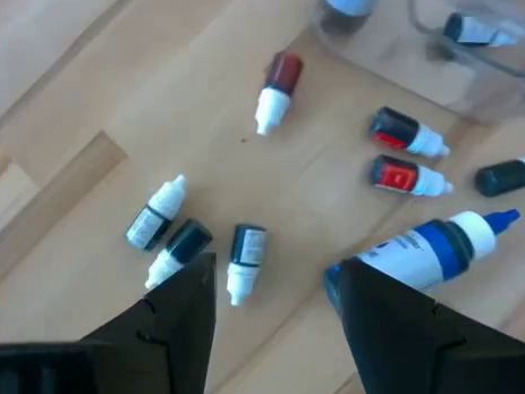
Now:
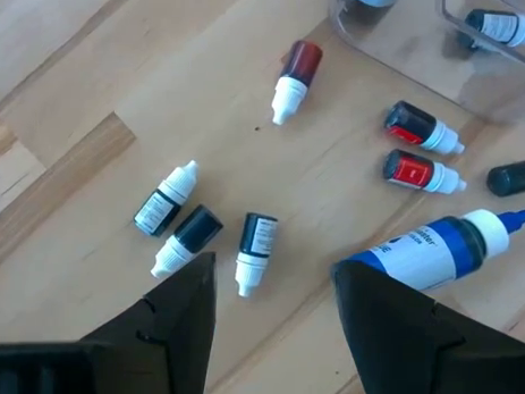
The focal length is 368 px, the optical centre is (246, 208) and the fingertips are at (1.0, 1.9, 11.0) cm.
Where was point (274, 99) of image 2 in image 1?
[257, 111]
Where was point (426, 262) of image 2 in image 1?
[413, 267]
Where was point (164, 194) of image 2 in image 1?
[154, 210]
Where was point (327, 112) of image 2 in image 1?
[312, 120]
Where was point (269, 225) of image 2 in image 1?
[257, 235]
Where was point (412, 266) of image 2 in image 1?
[400, 270]
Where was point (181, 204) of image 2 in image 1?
[171, 219]
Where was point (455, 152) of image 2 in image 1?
[440, 155]
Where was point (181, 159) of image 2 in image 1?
[170, 174]
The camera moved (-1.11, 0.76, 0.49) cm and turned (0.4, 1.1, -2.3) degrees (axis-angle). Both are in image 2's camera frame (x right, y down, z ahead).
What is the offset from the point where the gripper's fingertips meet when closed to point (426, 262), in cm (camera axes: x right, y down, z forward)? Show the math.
In image 1: (413, 267)
Lens distortion: small
Without the rotation = (413, 267) rotated by (-0.4, -1.1, 2.3) degrees = (402, 276)
Parallax in x = 402 − 426 = -24 px
Pixels from centre = 402 − 246 = 156 px
Depth = (focal length × move right − pixels from centre × move ahead) / parallax = (368 × (-1.11) − 156 × 0.49) / (-24) = (-408.48 − 76.44) / (-24) = -484.92 / (-24) = 20.2 cm
Right of the camera = (x − centre x) × depth / focal length = (426 − 246) × 20.2 / 368 = 9.9 cm
Down from the camera = (y − centre y) × depth / focal length = (262 − 208) × 20.2 / 368 = 3.0 cm
Offset = (right, down, depth) − fingertips = (9.9, 3.0, 20.2) − (1.0, 1.9, 11.0) = (8.9, 1.1, 9.2) cm
Is that point where the fingertips would close? no
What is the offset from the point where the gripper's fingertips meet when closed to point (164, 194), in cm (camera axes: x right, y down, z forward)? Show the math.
In image 1: (154, 210)
Lens distortion: small
Without the rotation = (154, 210) rotated by (-0.4, -1.1, 2.3) degrees = (146, 209)
Parallax in x = 146 − 164 = -18 px
Pixels from centre = 146 − 246 = -100 px
Depth = (focal length × move right − pixels from centre × move ahead) / parallax = (368 × (-1.11) − (-100) × 0.49) / (-18) = (-408.48 − (-49)) / (-18) = -359.48 / (-18) = 20.0 cm
Right of the camera = (x − centre x) × depth / focal length = (164 − 246) × 20.0 / 368 = -4.5 cm
Down from the camera = (y − centre y) × depth / focal length = (194 − 208) × 20.0 / 368 = -0.8 cm
Offset = (right, down, depth) − fingertips = (-4.5, -0.8, 20.0) − (1.0, 1.9, 11.0) = (-5.5, -2.7, 9.0) cm
Is that point where the fingertips would close? no
